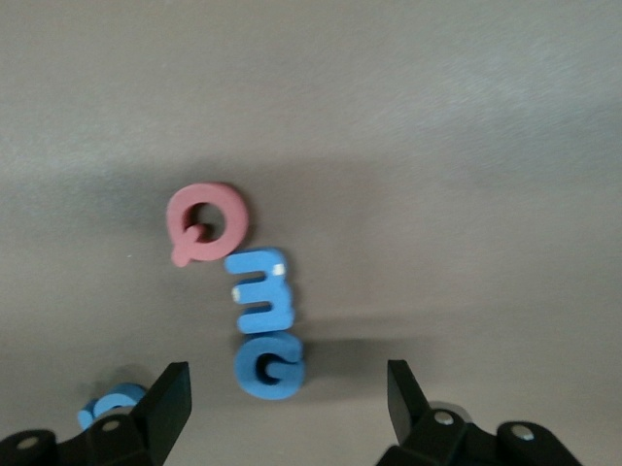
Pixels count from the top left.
Question: How far does the point at (x=238, y=167) lie from the point of view of this shot? Round it.
Answer: Close to 16 cm.

Question: Camera distance of the point at (x=524, y=183)? Round it.
Answer: Close to 15 cm.

Question: what depth is the point at (x=494, y=231) at
Round it.
Answer: Roughly 16 cm from the viewpoint.

Question: Is the point at (x=235, y=350) less than 30 cm away from where the picture was taken?
Answer: yes

Question: Which sits in front relative to the camera, the point at (x=285, y=419) or the point at (x=607, y=285)?
Answer: Closer: the point at (x=607, y=285)

Question: Judge whether the point at (x=163, y=295) lies more than 40 cm away from the camera.
Answer: no

Question: What is the distance between the point at (x=285, y=419) and the point at (x=524, y=183), measured point to point? Round it.
Answer: My estimate is 15 cm.

Question: Between the point at (x=163, y=295) and the point at (x=238, y=167), what's the distance? Round it.
Answer: They're about 7 cm apart.

